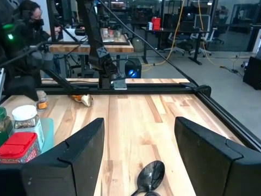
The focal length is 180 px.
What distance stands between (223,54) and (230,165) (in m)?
5.513

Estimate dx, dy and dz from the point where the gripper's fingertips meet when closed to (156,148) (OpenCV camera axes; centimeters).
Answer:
(5.7, 10.8, 33.3)

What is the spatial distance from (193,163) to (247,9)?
5620mm

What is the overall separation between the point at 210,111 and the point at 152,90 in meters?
0.233

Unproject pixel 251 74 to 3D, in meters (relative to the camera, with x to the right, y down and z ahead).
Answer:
(2.164, -0.415, 3.193)

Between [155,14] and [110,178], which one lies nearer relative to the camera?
[110,178]

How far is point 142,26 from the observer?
170.91 inches

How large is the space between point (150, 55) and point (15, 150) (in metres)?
4.776

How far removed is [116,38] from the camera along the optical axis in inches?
70.07

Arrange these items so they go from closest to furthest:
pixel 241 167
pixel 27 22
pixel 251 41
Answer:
1. pixel 241 167
2. pixel 27 22
3. pixel 251 41

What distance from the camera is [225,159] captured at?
0.202 ft

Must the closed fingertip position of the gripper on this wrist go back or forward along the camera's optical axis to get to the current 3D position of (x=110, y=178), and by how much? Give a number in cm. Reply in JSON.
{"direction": "forward", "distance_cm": 25.0}

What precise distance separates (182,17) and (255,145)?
4347mm

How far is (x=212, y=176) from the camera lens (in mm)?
70

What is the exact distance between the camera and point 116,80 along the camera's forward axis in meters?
0.781

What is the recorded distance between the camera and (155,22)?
409.3cm

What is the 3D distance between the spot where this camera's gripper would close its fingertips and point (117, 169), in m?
0.306

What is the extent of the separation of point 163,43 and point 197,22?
95.3 centimetres

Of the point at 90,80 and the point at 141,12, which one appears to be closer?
the point at 90,80

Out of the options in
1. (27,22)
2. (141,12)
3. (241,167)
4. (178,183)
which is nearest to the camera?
(241,167)

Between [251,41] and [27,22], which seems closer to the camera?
[27,22]

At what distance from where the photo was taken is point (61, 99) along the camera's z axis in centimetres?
65.7

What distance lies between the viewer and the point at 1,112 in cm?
35.2

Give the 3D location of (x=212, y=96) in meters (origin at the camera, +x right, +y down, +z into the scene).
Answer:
(1.272, -0.030, 2.767)

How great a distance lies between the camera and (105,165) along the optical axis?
1.277ft

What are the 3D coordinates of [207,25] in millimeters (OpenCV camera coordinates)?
(1862, -1757, 4294)

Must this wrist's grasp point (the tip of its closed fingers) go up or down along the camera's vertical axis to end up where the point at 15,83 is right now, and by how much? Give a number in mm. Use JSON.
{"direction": "up", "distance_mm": 55}
